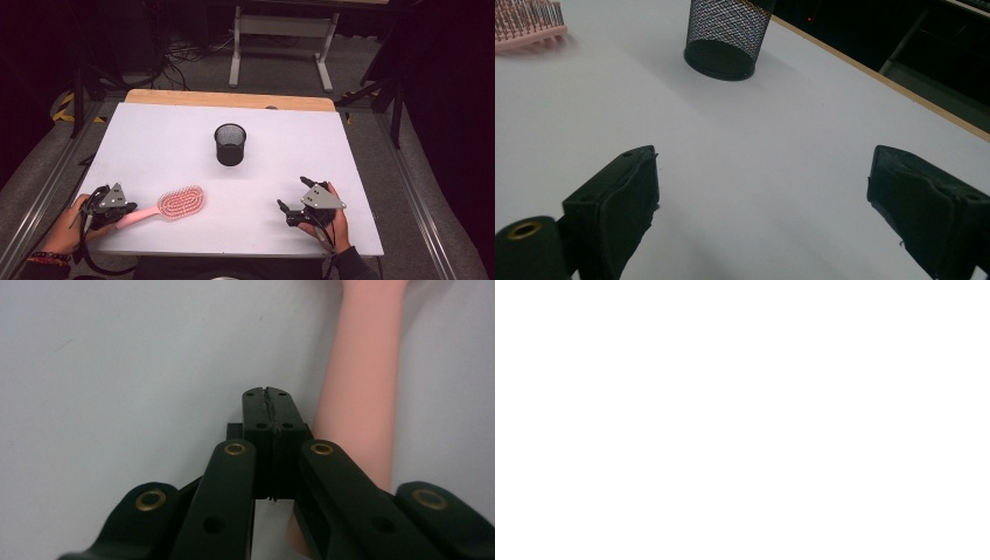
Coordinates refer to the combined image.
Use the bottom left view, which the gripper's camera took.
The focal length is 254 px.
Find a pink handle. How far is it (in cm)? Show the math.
Location: (361, 368)
Opposite edges: (325, 379), (395, 385)
Size in pixels = √((395 - 325)² + (385 - 379)²) = 70 px
Real size ≈ 2.4 cm
Depth = focal length × real size / size in pixels = 254 × 2.4 / 70 = 8.7 cm
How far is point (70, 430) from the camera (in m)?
0.13
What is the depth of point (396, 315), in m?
0.09
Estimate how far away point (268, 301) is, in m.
0.12
